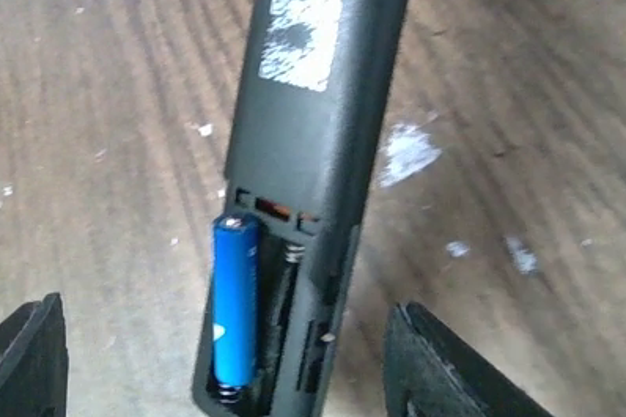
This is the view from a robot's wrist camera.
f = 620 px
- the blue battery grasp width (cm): 1.0
